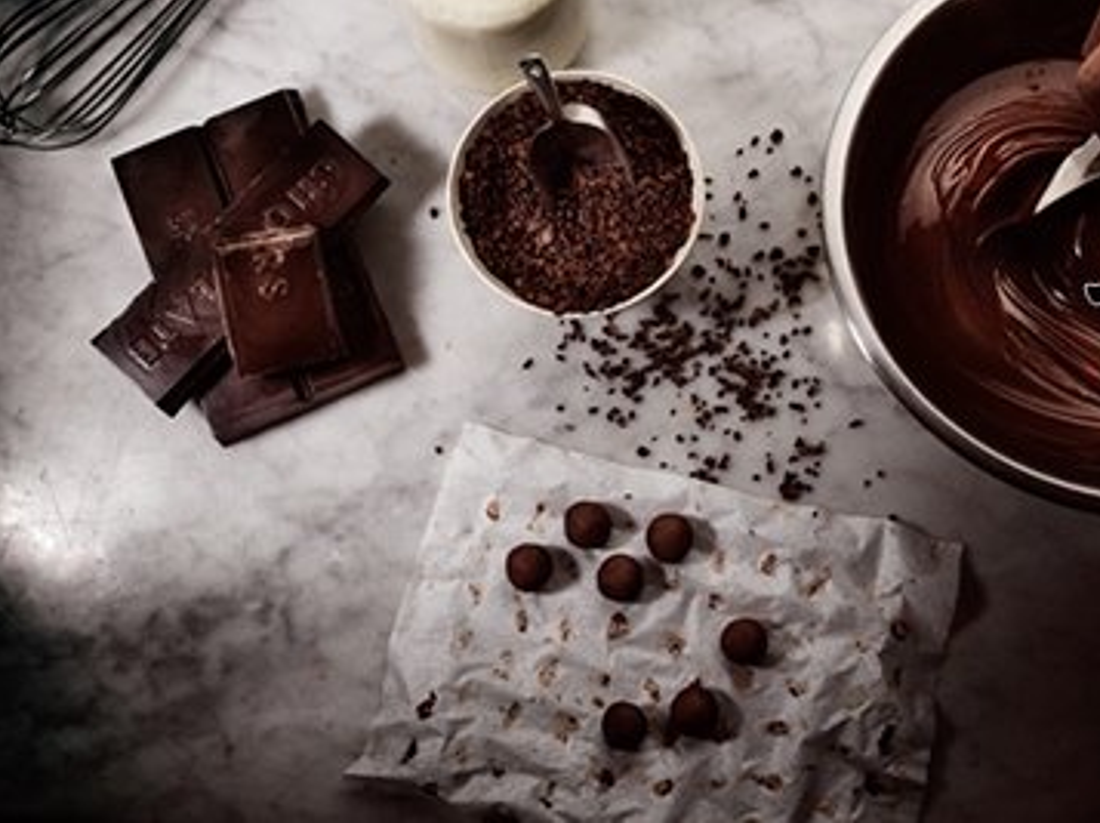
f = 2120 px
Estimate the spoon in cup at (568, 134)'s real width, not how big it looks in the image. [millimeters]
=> 36 mm
